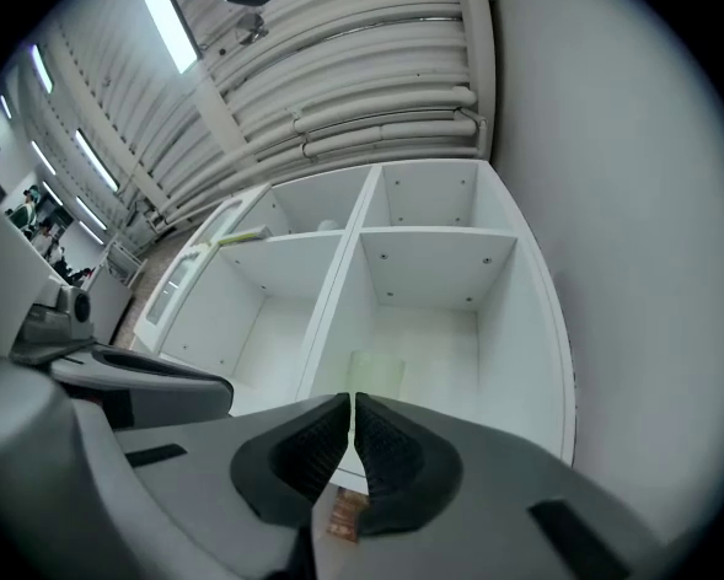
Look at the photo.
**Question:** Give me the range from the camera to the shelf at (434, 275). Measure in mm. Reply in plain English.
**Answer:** Close to 353 mm.

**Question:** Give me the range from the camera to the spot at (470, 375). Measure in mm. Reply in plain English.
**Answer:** Close to 348 mm.

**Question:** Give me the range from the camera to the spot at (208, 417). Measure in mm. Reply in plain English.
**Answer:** Close to 76 mm.

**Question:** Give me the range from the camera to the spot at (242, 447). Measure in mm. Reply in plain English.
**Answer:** Close to 40 mm.

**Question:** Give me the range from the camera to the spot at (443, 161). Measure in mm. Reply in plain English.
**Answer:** Close to 418 mm.

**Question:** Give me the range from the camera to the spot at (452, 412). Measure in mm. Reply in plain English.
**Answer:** Close to 318 mm.

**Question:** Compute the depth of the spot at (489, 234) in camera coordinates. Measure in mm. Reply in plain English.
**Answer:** Looks like 247 mm.

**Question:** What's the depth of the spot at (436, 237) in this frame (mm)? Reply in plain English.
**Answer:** Estimated at 278 mm.

